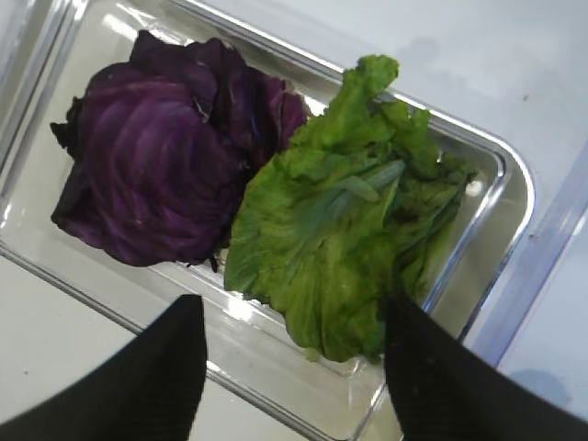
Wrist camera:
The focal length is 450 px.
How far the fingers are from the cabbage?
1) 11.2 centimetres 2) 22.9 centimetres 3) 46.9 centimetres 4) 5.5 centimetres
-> 1
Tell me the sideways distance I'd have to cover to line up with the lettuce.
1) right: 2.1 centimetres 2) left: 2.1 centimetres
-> 1
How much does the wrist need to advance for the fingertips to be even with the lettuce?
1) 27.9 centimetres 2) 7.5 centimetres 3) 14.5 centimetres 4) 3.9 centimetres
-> 2
